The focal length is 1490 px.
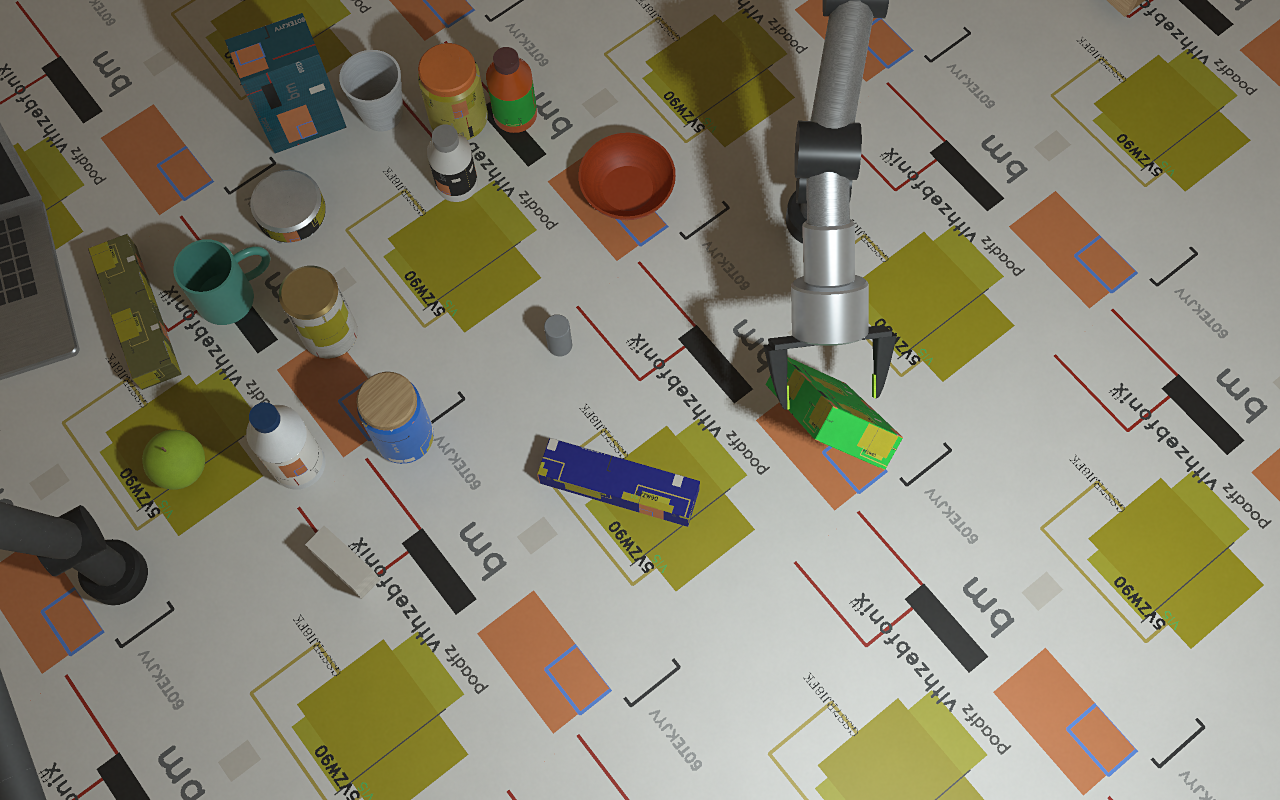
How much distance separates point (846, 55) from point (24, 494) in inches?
40.77

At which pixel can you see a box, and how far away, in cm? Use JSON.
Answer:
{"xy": [838, 415], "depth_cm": 143.8}

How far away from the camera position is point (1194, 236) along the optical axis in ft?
5.875

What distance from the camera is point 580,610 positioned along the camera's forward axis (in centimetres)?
164.0

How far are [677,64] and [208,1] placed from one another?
614 millimetres

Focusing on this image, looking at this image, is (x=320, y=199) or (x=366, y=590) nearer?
(x=366, y=590)

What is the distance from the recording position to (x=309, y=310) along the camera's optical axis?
1637mm

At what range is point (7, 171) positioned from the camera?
1776 mm

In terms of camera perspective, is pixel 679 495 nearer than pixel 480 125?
Yes

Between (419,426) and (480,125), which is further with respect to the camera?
(480,125)

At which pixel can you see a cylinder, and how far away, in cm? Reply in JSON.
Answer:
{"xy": [558, 335], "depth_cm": 169.2}

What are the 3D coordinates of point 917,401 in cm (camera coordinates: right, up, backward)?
(32.1, -0.2, -172.1)

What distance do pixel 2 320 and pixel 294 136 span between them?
40.7 cm

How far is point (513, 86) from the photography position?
1.765 metres

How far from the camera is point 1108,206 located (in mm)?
1806

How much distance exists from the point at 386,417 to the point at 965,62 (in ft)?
2.837

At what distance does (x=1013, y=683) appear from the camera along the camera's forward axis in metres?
1.607

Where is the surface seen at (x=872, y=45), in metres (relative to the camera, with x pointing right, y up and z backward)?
(0.295, 0.450, -1.890)

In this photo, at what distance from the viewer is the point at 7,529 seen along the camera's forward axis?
1.263m
